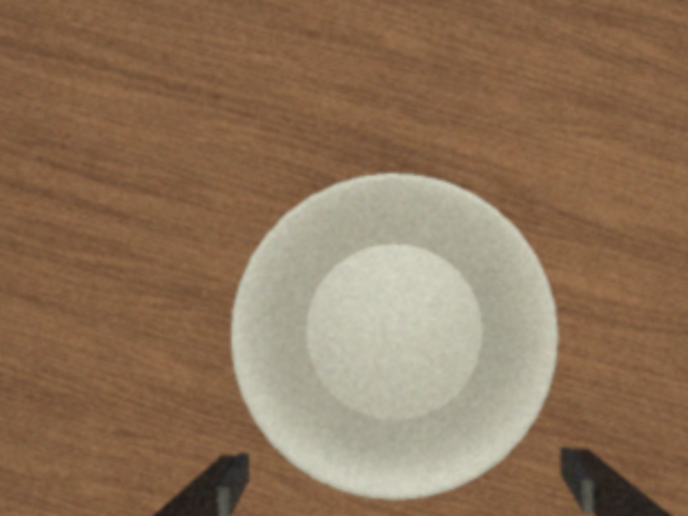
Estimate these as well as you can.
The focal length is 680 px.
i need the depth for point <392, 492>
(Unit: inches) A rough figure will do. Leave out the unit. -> 13
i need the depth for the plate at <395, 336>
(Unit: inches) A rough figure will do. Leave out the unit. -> 14
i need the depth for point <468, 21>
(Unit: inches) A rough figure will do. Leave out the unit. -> 14
